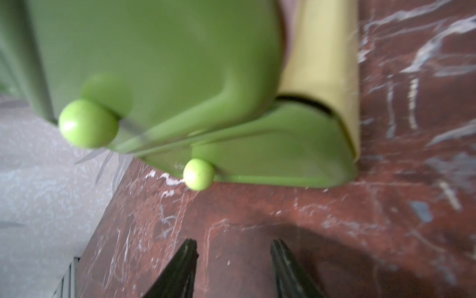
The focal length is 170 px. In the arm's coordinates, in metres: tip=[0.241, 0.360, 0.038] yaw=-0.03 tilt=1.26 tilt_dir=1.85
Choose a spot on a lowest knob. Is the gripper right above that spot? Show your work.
Lowest knob: at (198, 174)
Going straight down, the gripper lands at: (264, 253)
Offset right in the picture ≈ -0.018 m
Offset up in the picture ≈ 0.043 m
Picture right, in the arm's axes = (cos(yaw), sin(yaw)) = (cos(-0.03), sin(-0.03)) = (1.000, -0.030)
Picture up, in the arm's axes = (-sin(yaw), cos(yaw)) = (0.030, 1.000)
Move = offset right * picture right + offset up * picture up = -0.018 * (1.000, -0.030) + 0.043 * (0.030, 1.000) = (-0.017, 0.044) m
Goal = tip + move = (0.241, 0.360) + (-0.017, 0.044) = (0.224, 0.404) m
Distance to move = sqrt((-0.017)^2 + 0.044^2) = 0.047 m
Lined up (within 0.02 m)? 0.047 >= 0.02, so no
